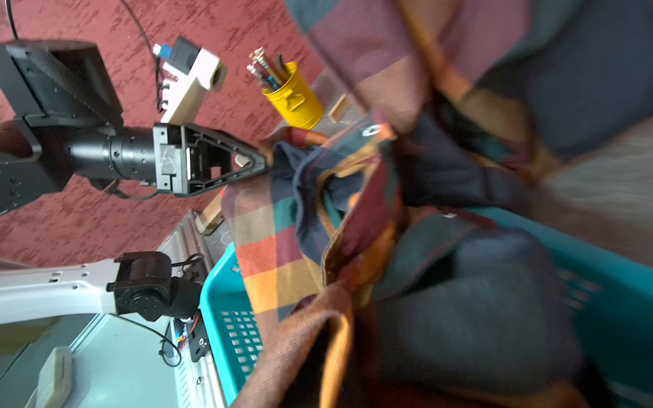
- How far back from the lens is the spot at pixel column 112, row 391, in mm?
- 470 millimeters
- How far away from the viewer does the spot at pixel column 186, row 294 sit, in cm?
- 41.4 centimeters
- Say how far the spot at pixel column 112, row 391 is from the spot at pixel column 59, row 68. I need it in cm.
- 58.5 centimeters
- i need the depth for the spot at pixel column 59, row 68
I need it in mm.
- 193 millimeters
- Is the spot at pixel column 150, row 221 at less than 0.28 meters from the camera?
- no
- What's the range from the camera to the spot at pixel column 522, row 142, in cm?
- 21.0 centimeters
